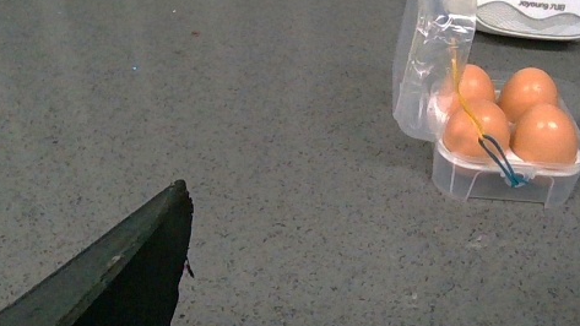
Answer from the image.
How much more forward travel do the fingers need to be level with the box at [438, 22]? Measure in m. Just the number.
0.171
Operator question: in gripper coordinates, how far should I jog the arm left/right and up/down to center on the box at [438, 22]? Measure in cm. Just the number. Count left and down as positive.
-4.1, 2.8
